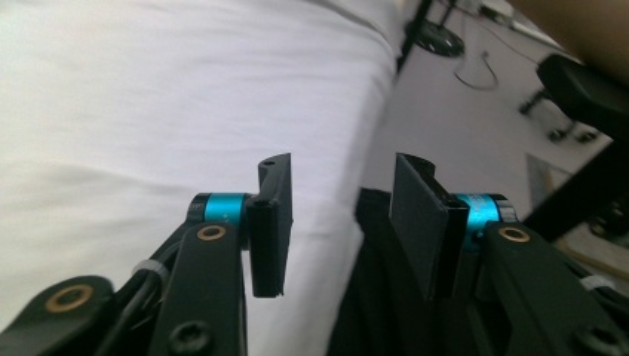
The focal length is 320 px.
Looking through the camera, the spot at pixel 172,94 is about 183 mm away.
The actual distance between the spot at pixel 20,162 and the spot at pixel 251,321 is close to 120 mm.
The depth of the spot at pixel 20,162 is 137 mm.
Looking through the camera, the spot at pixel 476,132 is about 1398 mm away.
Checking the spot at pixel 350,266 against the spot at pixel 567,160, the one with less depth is the spot at pixel 350,266.
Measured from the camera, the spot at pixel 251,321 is 121 mm away.
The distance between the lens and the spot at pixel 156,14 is 226 mm.
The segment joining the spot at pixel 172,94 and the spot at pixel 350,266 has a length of 136 mm.
